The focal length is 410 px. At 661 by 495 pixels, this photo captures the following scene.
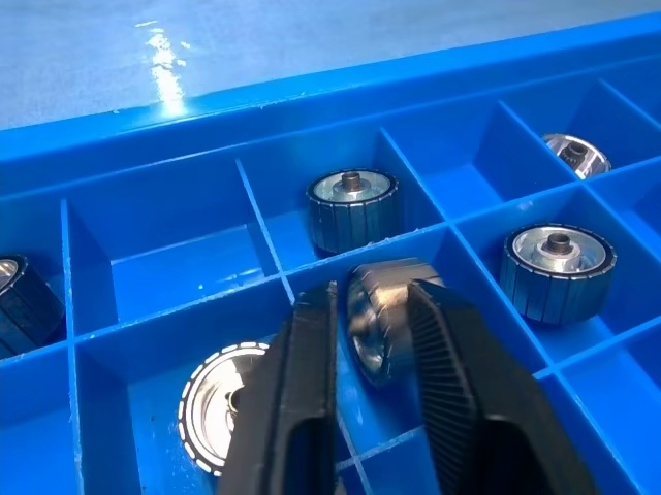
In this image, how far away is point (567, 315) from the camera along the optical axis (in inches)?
5.27

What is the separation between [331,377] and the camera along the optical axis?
66 mm

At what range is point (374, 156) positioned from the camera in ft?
0.511

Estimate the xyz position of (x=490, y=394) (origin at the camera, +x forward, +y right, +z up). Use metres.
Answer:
(0.063, 0.025, -0.023)

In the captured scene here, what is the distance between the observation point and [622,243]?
0.138 metres

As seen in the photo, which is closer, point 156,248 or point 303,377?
point 303,377

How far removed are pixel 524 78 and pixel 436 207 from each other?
0.217 ft

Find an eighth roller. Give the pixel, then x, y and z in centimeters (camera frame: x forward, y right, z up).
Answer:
(376,315), at (10.4, 1.3, -1.7)

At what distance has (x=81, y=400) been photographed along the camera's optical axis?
0.095 m

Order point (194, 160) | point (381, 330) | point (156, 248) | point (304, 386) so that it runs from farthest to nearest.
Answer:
point (156, 248)
point (194, 160)
point (381, 330)
point (304, 386)

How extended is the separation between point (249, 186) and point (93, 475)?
0.094m

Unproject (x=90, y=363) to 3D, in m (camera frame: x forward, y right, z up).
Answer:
(0.106, -0.061, -0.030)

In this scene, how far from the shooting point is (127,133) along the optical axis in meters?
0.112

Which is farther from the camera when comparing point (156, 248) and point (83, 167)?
point (156, 248)

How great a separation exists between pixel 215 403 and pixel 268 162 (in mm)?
78

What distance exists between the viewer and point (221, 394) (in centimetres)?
10.9

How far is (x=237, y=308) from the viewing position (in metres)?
0.118

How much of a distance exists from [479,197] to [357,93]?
7.6 centimetres
